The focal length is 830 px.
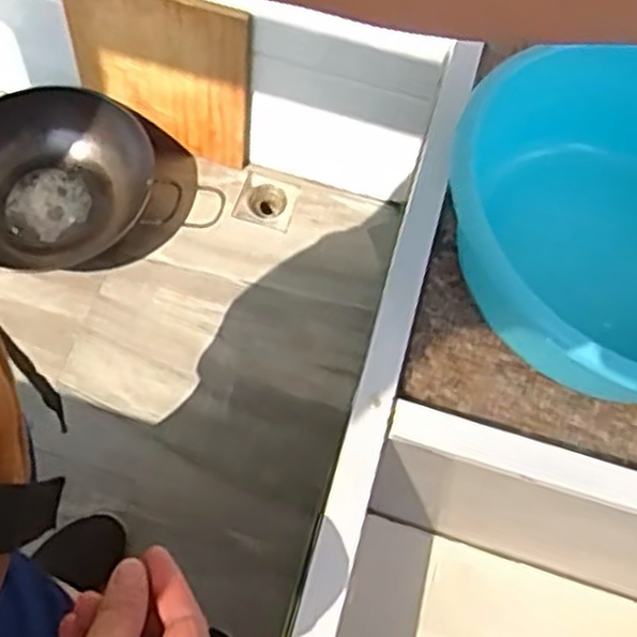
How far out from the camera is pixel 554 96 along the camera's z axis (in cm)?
67.3

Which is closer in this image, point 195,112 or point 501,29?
point 501,29

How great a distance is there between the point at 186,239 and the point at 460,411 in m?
0.92

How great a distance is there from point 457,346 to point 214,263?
2.784 ft

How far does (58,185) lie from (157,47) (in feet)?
1.08

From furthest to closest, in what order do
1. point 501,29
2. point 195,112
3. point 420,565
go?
point 195,112, point 420,565, point 501,29

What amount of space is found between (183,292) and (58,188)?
0.29 meters

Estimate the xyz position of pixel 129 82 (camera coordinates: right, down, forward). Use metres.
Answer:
(-0.323, -0.400, 1.356)

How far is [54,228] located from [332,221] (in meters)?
0.49

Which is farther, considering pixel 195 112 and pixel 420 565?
pixel 195 112

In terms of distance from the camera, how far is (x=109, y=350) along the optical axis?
1341 mm

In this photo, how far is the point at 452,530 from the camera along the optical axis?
766 millimetres

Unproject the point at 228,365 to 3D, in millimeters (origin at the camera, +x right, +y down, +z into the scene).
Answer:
(-148, 73, 1361)

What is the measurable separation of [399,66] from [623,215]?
547mm

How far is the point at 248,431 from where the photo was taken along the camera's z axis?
1311 mm

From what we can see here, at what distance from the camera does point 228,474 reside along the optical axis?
1.27 meters

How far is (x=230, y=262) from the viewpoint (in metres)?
1.43

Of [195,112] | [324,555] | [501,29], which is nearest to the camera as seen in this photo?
[501,29]

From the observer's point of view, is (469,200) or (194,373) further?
(194,373)

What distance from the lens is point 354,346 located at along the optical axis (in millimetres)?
1374

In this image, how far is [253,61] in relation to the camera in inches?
48.65

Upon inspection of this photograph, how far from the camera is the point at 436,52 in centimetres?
110.9

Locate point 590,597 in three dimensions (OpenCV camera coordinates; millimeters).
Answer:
(240, 244, 784)
